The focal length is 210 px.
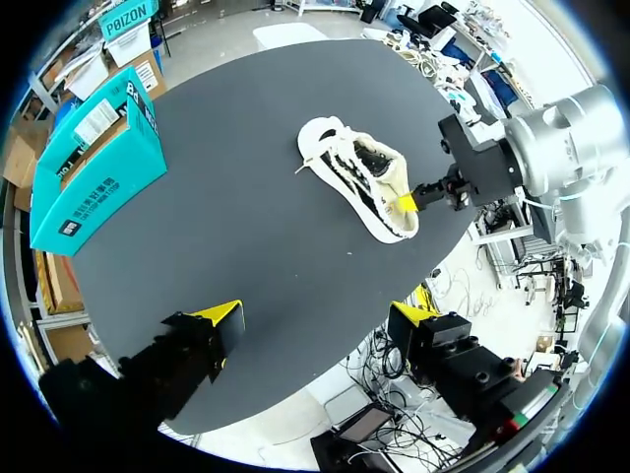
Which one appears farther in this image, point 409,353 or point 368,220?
point 368,220

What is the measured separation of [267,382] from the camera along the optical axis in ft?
0.89

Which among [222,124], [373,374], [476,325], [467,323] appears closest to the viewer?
[467,323]

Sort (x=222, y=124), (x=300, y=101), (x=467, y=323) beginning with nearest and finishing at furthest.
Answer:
1. (x=467, y=323)
2. (x=222, y=124)
3. (x=300, y=101)

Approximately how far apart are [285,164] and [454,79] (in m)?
1.38

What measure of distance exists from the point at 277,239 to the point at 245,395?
28.1cm

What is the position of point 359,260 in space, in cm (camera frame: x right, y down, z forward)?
(7.1, 4.9, 34.0)

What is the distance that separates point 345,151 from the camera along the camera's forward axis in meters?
0.28

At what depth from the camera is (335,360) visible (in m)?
0.30

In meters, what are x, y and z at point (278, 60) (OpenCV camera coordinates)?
(-0.101, -0.446, 0.401)

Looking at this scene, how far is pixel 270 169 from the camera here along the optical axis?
0.34 m

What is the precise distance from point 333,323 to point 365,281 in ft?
0.29

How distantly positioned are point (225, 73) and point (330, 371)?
1284mm

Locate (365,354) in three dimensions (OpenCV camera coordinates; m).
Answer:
(0.262, 0.659, 0.956)

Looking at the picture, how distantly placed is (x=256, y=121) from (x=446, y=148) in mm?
332

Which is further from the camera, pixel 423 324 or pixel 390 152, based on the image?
pixel 390 152

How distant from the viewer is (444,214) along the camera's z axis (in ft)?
1.31

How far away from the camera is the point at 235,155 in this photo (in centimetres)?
33.1

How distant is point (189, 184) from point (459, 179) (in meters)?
0.40

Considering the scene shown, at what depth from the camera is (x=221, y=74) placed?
1.189ft

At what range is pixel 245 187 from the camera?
0.33m

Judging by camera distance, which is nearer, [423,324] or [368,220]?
[423,324]

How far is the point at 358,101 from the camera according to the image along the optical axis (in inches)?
16.31
